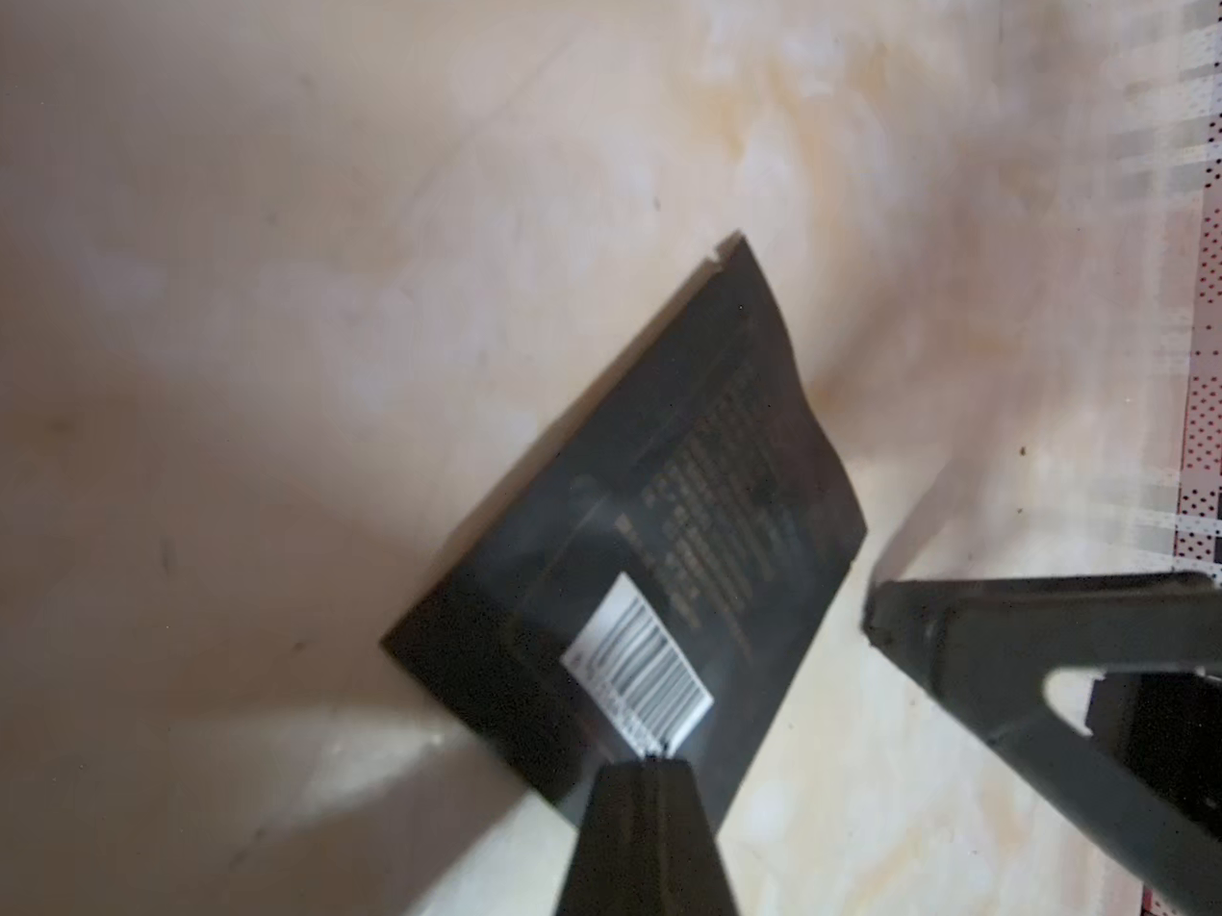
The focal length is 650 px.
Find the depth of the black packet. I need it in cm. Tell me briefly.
I'd estimate 11.2 cm.

